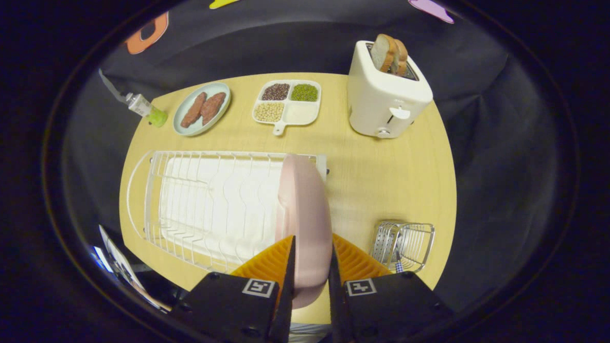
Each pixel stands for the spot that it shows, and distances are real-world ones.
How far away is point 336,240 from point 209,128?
0.45 metres

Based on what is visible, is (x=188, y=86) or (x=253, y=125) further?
(x=188, y=86)

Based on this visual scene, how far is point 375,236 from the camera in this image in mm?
301

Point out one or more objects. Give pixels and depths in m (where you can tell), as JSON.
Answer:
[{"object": "wire basket", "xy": [404, 243]}, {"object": "toaster", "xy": [385, 99], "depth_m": 0.225}, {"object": "pink plate", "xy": [302, 215]}]

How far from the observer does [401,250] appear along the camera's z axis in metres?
0.28

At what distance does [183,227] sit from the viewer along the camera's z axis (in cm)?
30.6

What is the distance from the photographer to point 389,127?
0.30 meters

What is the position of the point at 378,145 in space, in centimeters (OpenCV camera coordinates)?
(17.3, -7.1, 36.3)

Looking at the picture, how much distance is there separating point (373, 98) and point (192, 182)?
1.439ft

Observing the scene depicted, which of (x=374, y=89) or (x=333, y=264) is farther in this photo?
(x=374, y=89)

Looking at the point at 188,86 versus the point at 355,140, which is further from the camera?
the point at 188,86

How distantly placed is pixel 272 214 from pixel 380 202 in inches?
9.06

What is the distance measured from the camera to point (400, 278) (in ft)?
0.19

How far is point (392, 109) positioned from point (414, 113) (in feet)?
0.16

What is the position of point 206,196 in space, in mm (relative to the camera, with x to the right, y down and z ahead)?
(-227, 64, 330)

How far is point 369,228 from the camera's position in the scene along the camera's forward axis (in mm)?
313

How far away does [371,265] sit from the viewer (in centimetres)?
8.6

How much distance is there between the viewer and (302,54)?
41.1 centimetres
